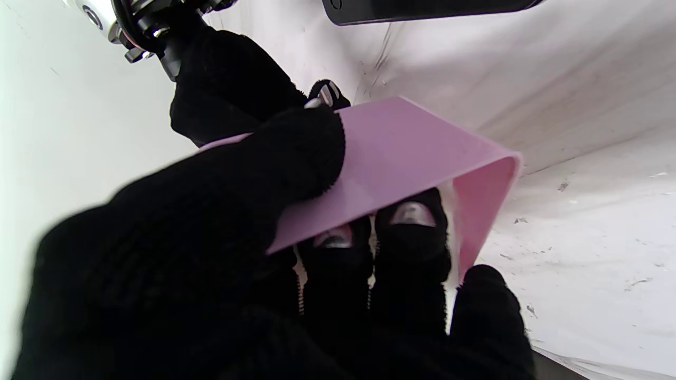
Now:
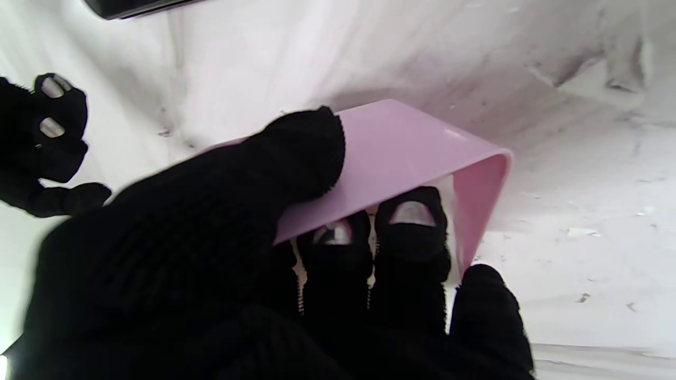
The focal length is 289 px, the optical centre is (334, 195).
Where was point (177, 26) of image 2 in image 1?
[392, 33]
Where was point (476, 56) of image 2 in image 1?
out of view
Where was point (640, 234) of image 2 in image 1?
out of view
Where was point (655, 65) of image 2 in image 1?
out of view
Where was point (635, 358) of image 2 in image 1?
out of view
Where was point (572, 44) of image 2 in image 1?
out of view
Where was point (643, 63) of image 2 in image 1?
out of view
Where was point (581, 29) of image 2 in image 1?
out of view
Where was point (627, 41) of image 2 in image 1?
out of view
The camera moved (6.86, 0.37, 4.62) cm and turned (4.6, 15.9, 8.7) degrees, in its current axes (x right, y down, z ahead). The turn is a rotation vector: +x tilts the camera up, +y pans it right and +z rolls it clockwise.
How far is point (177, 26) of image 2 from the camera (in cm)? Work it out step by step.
Same point in image 1: (392, 33)
Lens distortion: small
Without the rotation = (392, 33) rotated by (-4.6, -15.9, -8.7) degrees = (288, 62)
Disparity in x = 288 - 177 = 111 px
Pixels from centre = 288 - 334 = -46 px
Depth = (focal length · move right - pixels from centre · move ahead) / disparity = (289 · 6.86 - (-46) · 4.62) / 111 = (1982.54 - (-212.52)) / 111 = 2195.06 / 111 = 19.8 cm
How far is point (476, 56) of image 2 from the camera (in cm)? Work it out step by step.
Same point in image 1: out of view, so can't triangulate
Depth ≈ 12.1 cm
